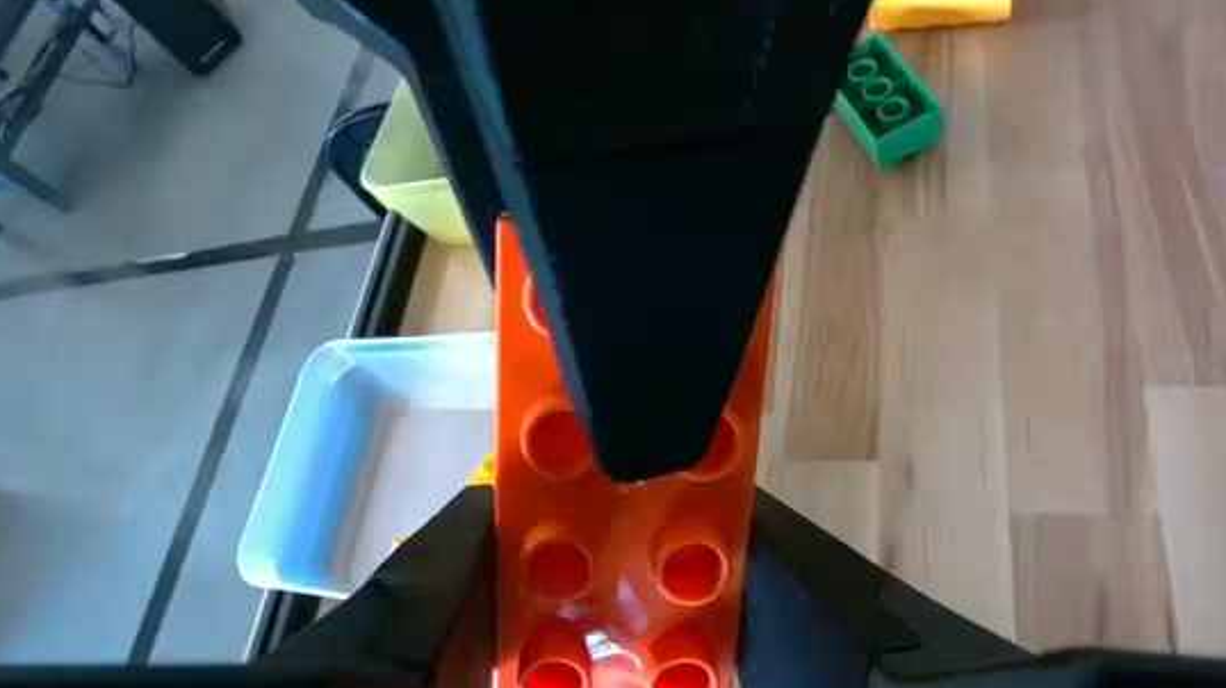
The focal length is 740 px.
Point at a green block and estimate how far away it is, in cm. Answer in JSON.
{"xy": [889, 105], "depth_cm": 34.8}
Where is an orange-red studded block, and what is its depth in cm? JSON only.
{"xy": [620, 552], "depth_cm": 8.8}
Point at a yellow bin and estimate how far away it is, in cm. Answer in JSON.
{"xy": [429, 206], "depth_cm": 43.6}
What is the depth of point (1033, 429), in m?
0.279
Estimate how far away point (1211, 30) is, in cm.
31.4
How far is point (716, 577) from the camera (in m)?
0.087
